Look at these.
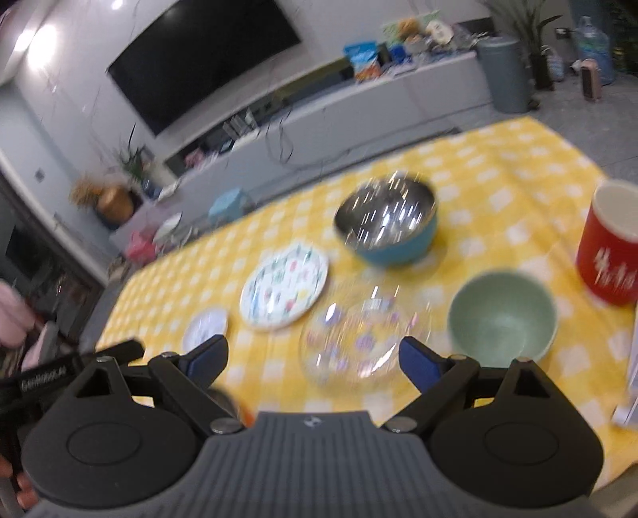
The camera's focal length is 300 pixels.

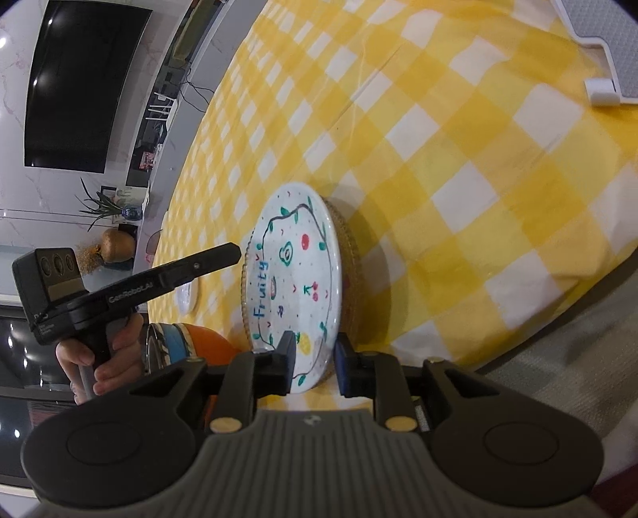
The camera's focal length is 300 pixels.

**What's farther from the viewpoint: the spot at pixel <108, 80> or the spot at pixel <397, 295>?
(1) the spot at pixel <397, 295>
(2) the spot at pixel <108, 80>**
(2) the spot at pixel <108, 80>

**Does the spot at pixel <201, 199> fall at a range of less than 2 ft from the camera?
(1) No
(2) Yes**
(2) Yes

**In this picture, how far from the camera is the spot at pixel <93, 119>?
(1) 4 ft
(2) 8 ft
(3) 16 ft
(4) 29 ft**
(1) 4 ft

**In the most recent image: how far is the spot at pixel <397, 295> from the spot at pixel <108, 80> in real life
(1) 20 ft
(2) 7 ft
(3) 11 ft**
(2) 7 ft

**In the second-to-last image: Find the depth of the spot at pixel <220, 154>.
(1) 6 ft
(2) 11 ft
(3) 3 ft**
(1) 6 ft

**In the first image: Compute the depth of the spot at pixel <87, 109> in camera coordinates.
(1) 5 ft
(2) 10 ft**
(1) 5 ft

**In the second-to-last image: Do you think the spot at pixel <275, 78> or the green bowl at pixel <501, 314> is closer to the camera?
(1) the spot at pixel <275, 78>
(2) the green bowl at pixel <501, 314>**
(2) the green bowl at pixel <501, 314>

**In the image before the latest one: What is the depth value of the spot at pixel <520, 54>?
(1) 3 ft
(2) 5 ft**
(1) 3 ft

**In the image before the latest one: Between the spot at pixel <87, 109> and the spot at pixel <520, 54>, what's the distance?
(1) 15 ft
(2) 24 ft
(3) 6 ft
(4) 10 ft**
(4) 10 ft

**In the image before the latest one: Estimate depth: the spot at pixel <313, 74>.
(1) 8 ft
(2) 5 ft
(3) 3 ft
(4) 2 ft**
(2) 5 ft

